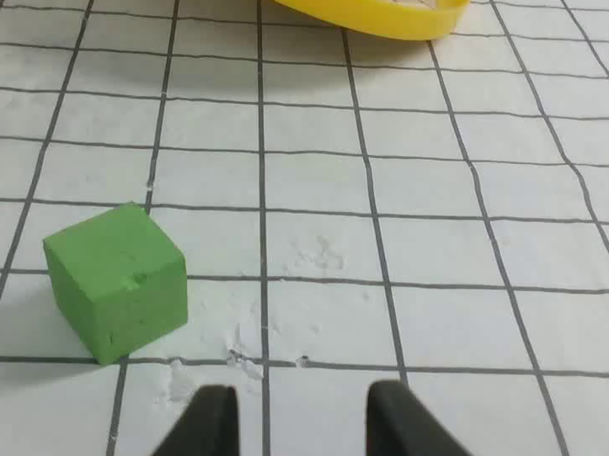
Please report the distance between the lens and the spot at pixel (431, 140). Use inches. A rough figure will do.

14

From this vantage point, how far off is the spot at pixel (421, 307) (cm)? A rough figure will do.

29

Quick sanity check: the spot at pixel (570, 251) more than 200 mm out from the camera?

yep

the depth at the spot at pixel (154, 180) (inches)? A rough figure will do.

13

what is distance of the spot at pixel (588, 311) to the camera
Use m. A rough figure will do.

0.29

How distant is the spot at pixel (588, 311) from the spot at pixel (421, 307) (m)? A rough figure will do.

0.06

